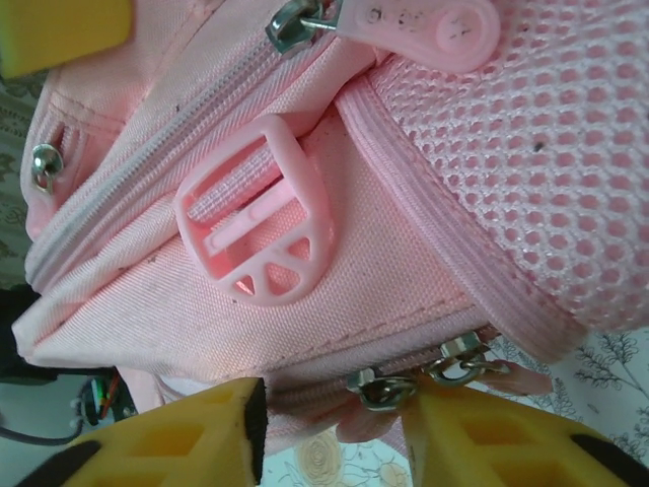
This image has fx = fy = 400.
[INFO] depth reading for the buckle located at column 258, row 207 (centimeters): 8.1
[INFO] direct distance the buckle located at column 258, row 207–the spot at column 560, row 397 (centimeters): 18.6
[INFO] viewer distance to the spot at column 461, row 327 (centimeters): 7.1
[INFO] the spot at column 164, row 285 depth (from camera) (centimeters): 10.2
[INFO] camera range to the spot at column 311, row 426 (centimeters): 9.5
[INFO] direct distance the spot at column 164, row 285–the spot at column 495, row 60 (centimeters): 8.9
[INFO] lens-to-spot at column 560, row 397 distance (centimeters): 18.9
